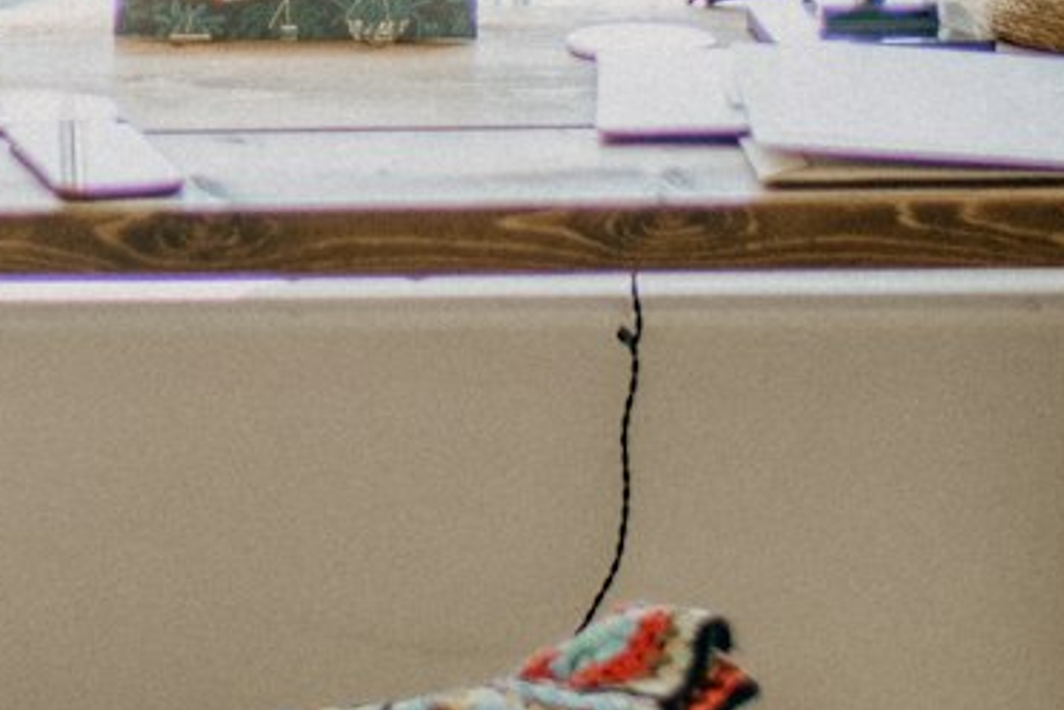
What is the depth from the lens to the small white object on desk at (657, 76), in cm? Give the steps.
Edges: (569, 49), (737, 49)
True size across the view ≈ 11.8 cm
Size in pixels = 737 - 569 = 168 px
Focal length ≈ 3950 px
Depth = focal length · true size / size in pixels = 3950 · 11.8 / 168 = 277.4 cm
